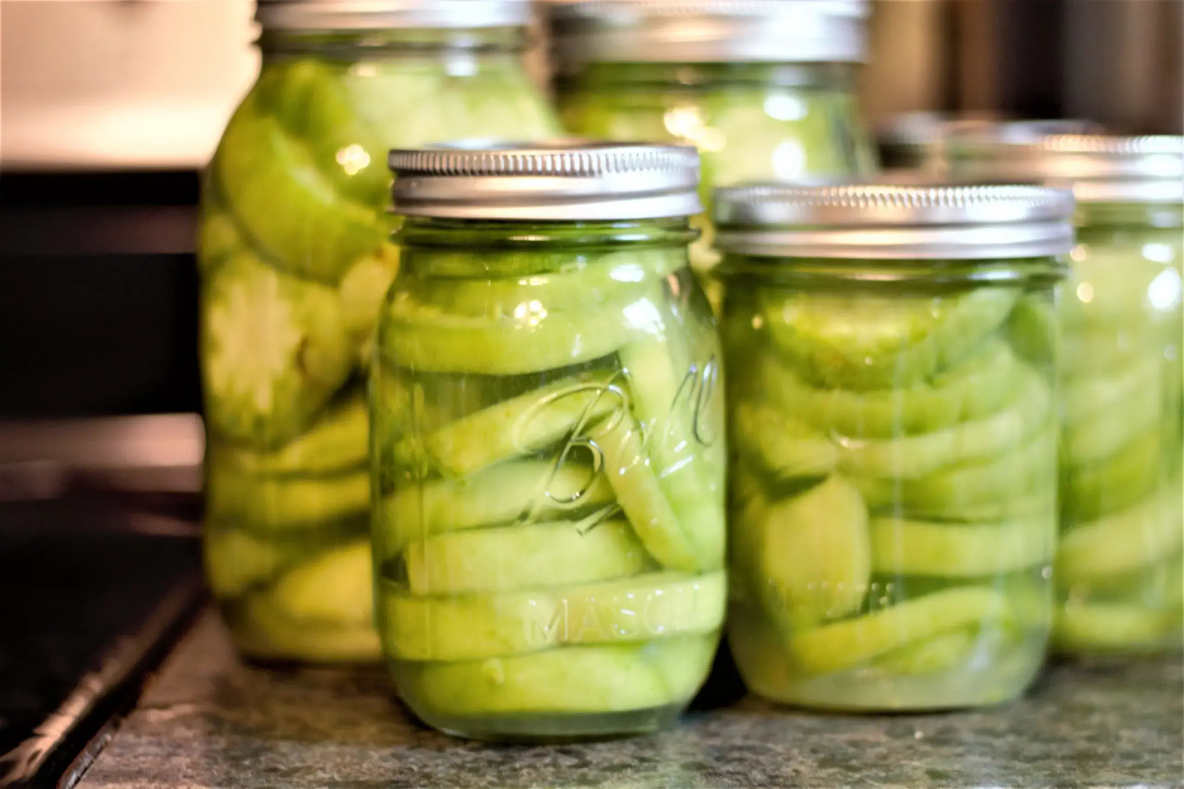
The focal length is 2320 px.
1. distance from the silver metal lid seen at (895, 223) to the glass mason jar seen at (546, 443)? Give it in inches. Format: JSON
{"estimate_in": 3.9}
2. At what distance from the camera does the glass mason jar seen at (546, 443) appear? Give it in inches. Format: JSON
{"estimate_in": 21.0}
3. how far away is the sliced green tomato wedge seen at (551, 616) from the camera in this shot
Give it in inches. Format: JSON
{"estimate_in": 21.2}
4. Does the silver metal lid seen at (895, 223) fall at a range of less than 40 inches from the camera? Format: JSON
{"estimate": true}
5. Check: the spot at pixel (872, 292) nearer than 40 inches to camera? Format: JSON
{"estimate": true}
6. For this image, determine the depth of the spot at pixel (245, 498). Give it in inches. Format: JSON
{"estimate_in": 23.7}
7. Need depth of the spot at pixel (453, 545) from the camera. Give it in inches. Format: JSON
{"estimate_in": 21.3}
